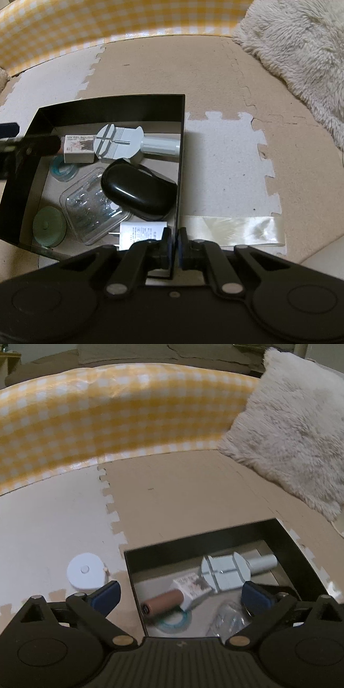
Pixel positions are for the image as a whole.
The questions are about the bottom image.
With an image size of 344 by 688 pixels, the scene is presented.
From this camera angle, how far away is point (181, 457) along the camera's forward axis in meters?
0.465

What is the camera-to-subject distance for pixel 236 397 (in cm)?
41.0

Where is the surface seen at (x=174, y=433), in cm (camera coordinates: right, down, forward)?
(0.4, -20.2, 45.3)

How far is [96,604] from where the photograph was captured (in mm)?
103

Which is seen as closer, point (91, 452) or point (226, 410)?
point (91, 452)

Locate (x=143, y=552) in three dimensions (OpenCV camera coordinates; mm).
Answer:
(-29, 35, 192)

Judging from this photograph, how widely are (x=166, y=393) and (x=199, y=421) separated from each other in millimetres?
126

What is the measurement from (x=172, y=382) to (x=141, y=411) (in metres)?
0.089

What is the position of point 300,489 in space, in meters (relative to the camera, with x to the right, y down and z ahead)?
(0.291, -0.067, 0.379)

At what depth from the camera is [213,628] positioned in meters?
0.192

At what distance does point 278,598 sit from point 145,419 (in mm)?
406

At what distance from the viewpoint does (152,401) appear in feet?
1.153

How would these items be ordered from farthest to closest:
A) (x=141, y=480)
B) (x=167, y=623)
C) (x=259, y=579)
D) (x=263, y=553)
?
(x=141, y=480), (x=263, y=553), (x=259, y=579), (x=167, y=623)

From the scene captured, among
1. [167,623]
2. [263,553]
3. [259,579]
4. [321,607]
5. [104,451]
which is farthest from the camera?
[104,451]

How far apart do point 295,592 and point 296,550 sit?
5.6 cm

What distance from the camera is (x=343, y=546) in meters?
0.306

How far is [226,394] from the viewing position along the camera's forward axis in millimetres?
396

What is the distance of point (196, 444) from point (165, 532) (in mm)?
305

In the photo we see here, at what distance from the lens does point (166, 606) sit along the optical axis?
17.0 centimetres

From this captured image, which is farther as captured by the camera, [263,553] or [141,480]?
[141,480]

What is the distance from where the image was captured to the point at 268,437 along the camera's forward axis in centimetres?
38.9

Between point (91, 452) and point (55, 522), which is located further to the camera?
point (91, 452)

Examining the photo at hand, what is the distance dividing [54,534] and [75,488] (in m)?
0.119
